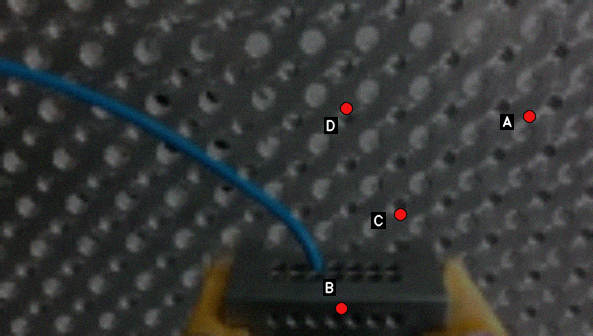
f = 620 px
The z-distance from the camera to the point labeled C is 0.256m.
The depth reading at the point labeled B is 0.111m.
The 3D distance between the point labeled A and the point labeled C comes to 0.064m.
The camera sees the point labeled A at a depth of 0.237m.
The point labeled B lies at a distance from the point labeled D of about 0.135m.
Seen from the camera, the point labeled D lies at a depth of 0.237m.
